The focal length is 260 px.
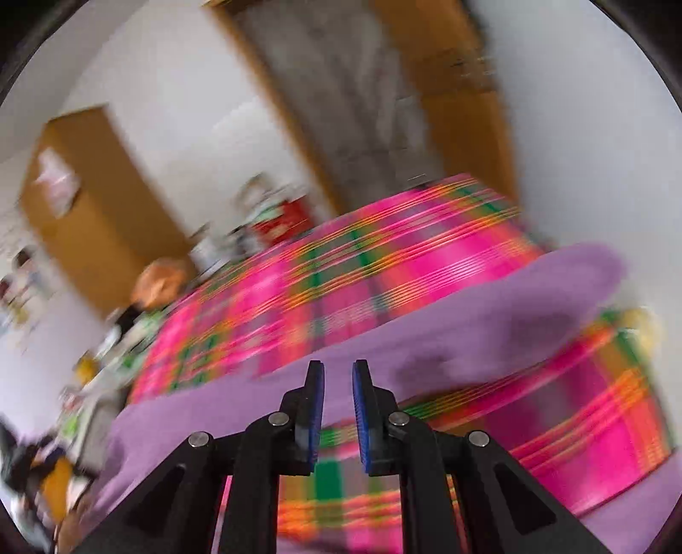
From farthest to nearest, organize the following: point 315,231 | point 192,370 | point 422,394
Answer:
point 315,231
point 192,370
point 422,394

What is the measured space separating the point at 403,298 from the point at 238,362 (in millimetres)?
207

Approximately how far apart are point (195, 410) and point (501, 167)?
1.011m

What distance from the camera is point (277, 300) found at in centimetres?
35.5

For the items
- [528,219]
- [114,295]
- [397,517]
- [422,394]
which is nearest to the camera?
[397,517]

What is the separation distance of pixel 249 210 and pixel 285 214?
25.6 cm

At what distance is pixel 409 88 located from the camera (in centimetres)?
124.0

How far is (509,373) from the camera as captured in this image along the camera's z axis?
0.149m

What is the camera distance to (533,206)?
2.990 ft

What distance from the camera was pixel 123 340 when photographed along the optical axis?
922 mm

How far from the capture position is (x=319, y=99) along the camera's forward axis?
1.298 meters

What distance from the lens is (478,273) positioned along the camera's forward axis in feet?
0.738

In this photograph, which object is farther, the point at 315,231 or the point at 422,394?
the point at 315,231

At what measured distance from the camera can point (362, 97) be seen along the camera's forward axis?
130.3 centimetres

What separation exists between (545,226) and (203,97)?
6.294ft

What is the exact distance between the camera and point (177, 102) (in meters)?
1.012

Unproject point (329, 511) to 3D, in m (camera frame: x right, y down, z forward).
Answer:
(-0.006, 0.145, 0.135)

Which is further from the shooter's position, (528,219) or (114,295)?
(114,295)

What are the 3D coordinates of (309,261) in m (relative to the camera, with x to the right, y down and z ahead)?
(-0.044, -0.058, 0.391)

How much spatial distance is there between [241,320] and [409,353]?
0.846 ft

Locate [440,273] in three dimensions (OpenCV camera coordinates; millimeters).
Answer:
(102, -27, 250)

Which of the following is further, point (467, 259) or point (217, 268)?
point (217, 268)

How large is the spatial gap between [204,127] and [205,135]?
0.171 feet
